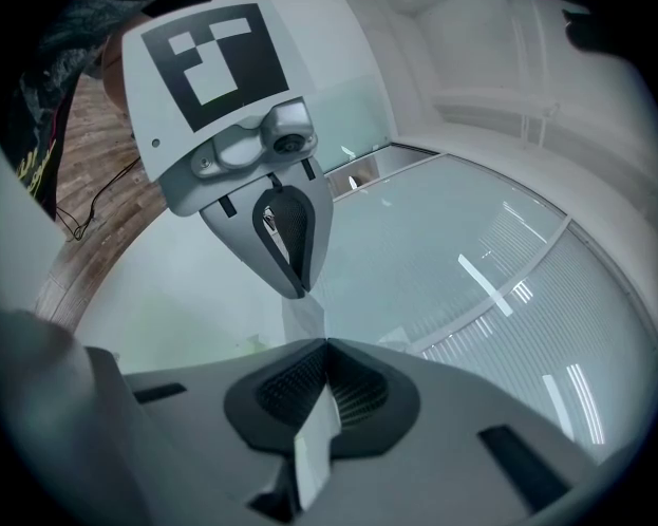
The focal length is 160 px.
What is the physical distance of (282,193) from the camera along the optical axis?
110 millimetres

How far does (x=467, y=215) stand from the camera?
23.66 inches

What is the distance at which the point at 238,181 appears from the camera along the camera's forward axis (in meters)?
0.082

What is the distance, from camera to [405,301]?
0.505 meters

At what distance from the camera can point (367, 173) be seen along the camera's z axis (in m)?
1.780

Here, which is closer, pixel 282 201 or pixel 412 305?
pixel 282 201

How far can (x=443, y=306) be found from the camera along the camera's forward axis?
441mm

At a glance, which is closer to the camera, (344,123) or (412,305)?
(412,305)

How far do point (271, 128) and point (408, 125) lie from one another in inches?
89.16

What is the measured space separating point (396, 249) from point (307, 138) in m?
0.638

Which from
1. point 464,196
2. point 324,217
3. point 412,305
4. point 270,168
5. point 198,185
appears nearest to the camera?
point 198,185

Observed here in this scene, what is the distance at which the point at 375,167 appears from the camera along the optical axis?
1.734m

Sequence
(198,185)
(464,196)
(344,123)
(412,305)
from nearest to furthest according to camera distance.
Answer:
(198,185), (412,305), (464,196), (344,123)

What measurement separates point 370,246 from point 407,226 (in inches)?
8.14

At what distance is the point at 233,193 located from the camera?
0.085 metres

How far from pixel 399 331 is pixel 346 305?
203mm

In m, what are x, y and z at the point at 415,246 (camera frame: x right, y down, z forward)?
(0.362, -0.068, 0.618)

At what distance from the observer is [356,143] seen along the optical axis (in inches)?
59.93

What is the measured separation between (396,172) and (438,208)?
0.512 metres

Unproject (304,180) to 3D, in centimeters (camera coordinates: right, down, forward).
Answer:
(-1.8, -6.2, 11.1)

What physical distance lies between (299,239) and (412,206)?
831 mm

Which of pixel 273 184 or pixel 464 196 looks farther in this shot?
pixel 464 196

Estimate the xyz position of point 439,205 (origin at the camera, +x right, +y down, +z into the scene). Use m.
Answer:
(0.573, -0.296, 0.703)
